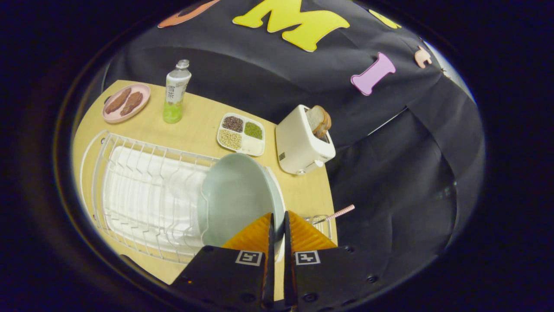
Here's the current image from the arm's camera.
Let me check the distance from the wooden table seen at [199, 129] to the pink checked handle seen at [340, 212]. I need it in cm. Round it.
Answer:
50cm
The spot at pixel [173, 143] — depth (cm)? Round it.
Answer:
30cm
nearer the camera? the drink bottle seen at [175, 92] or the wooden table seen at [199, 129]
Answer:
the drink bottle
The white toaster seen at [301, 145] — depth (cm)? Round it.
Answer:
40cm
